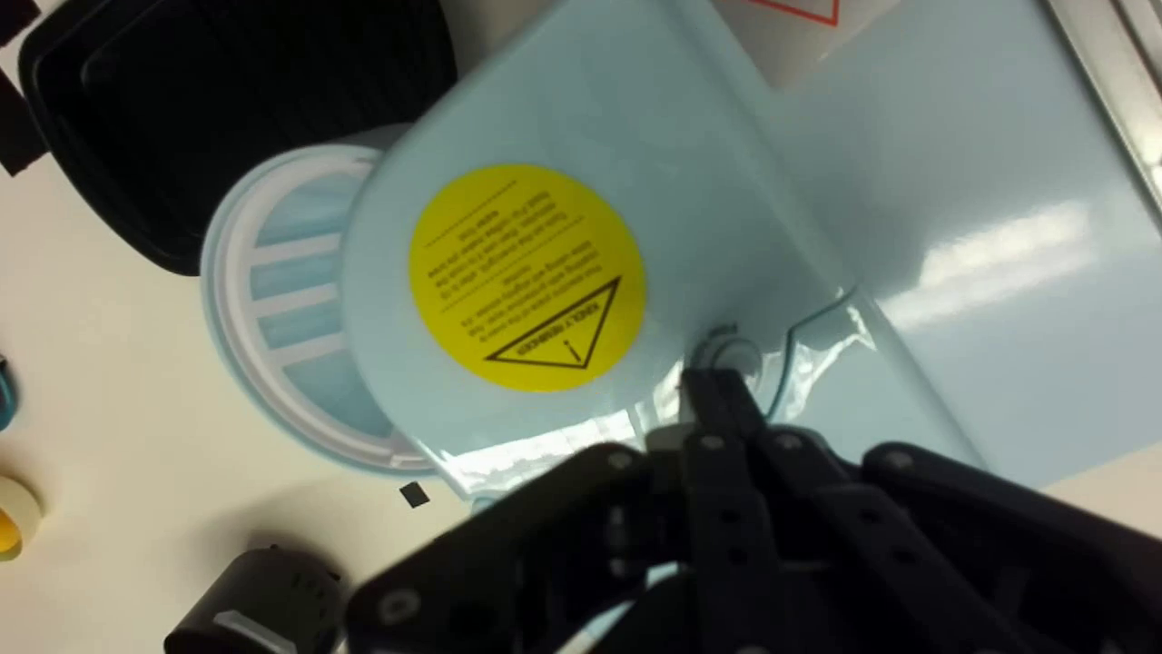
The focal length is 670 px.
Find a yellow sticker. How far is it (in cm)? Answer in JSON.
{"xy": [526, 276], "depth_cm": 17.5}
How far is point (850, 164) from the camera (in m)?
0.153
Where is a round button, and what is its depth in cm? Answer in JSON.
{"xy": [738, 353], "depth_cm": 17.2}
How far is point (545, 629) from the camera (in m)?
0.102
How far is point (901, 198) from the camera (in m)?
0.154
